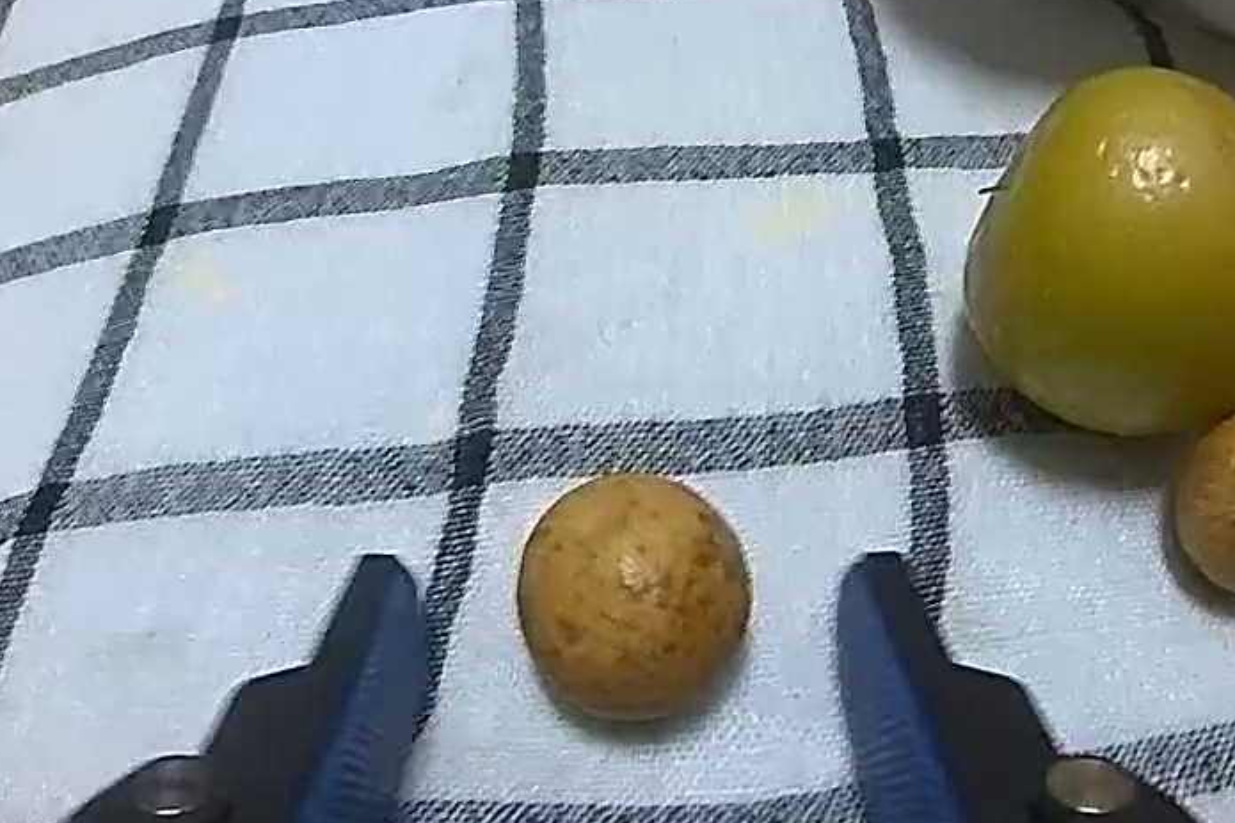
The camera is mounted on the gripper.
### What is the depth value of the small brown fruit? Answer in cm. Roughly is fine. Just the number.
11

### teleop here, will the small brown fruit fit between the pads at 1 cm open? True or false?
False.

